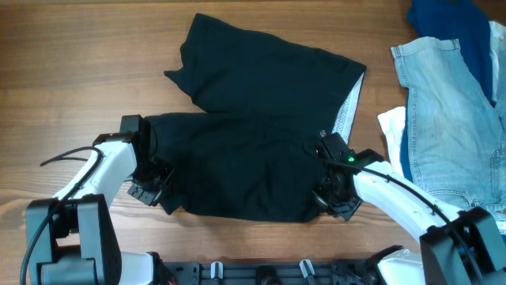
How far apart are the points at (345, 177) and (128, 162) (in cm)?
37.8
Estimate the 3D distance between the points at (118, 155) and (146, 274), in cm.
23.0
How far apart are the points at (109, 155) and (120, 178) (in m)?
0.04
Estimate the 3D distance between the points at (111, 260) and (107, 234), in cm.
3.3
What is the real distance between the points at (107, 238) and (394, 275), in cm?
48.0
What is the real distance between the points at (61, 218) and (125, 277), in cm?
15.2
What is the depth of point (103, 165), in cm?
54.1
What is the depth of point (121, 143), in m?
0.61
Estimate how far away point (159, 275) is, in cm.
69.8
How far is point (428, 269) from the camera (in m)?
0.45
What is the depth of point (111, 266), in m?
0.45
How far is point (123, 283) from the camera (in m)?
0.56
